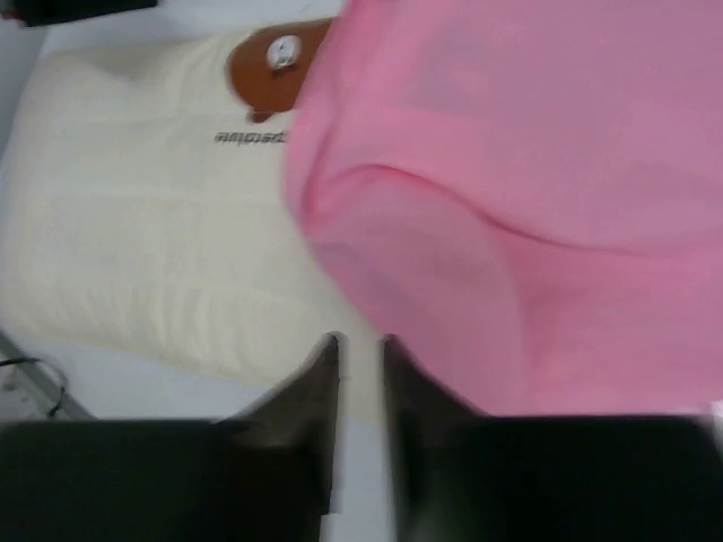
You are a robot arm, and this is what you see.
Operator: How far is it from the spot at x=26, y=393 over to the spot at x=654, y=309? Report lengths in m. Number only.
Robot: 0.621
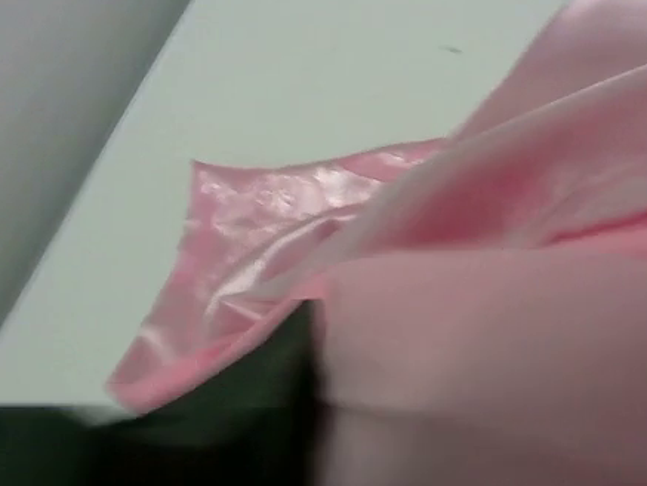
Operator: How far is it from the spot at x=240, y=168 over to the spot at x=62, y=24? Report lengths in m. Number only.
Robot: 0.182
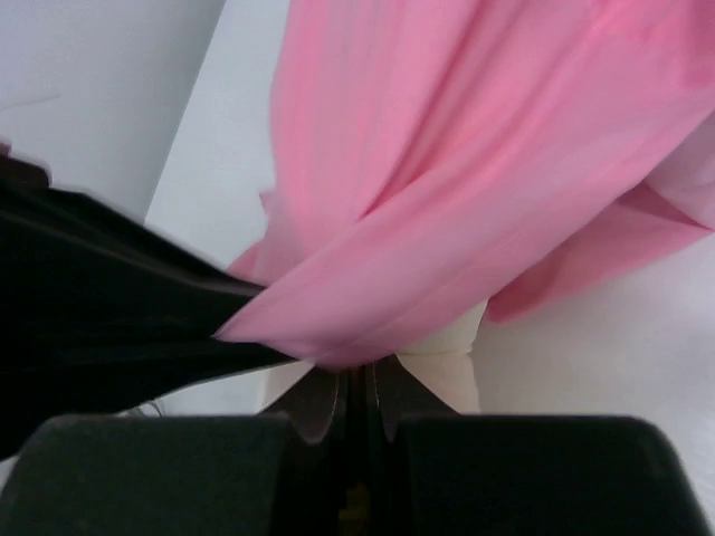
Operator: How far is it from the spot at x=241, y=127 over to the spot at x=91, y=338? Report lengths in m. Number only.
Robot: 0.526
